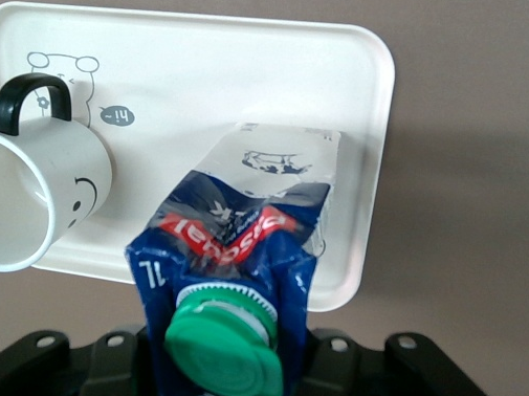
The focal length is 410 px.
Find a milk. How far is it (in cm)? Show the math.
Location: (236, 243)
Endpoints: (132, 241), (310, 288)
Apparent size = √((310 - 132)² + (288 - 241)²) = 184 px
Actual size ≈ 5.2 cm
Depth = focal length × actual size / apparent size = 410 × 5.2 / 184 = 11.6 cm
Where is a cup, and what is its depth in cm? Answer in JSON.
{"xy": [20, 192], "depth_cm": 31.3}
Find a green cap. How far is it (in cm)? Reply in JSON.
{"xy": [225, 344], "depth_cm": 10.4}
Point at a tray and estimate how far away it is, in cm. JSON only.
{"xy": [236, 65], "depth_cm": 29.4}
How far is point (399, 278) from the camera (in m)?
0.322
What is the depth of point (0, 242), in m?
0.280
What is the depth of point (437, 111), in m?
0.285
